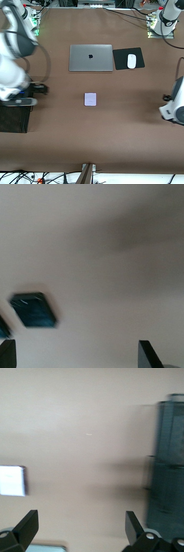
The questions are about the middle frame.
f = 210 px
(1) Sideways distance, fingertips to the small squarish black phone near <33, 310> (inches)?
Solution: Left 3.8 in.
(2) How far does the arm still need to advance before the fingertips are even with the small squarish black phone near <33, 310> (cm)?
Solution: 21.5 cm.
